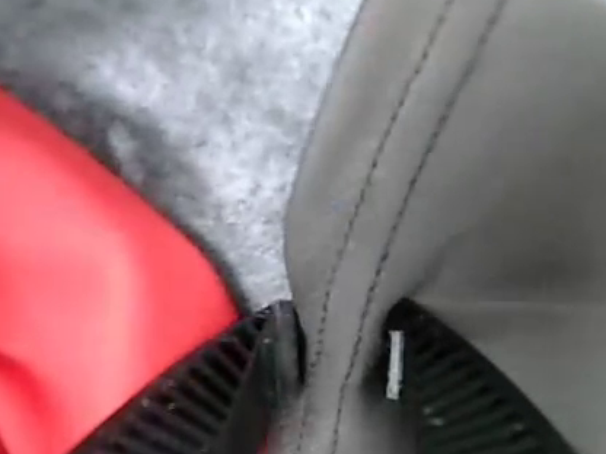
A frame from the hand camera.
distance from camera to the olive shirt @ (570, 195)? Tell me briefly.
Approximately 11.2cm.
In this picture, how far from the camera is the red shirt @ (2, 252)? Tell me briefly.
10.7cm.
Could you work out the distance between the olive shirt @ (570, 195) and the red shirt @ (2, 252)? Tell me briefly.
Around 9.4cm, point to point.
